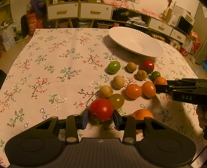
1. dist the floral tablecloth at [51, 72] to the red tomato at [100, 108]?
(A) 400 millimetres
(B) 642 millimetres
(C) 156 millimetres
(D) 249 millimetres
C
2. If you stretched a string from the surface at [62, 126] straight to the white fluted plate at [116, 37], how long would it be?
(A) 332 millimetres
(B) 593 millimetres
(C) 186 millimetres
A
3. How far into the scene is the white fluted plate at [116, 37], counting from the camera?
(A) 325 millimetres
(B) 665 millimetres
A
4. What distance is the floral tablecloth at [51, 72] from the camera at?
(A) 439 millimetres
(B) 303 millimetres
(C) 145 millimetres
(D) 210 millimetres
D
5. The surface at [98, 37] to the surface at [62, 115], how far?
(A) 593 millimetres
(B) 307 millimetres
B
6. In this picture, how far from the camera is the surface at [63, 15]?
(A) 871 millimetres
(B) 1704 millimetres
A
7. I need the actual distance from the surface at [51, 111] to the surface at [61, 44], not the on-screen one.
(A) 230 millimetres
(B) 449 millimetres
A
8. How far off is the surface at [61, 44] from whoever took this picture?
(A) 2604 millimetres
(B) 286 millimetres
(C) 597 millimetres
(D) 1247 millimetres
B
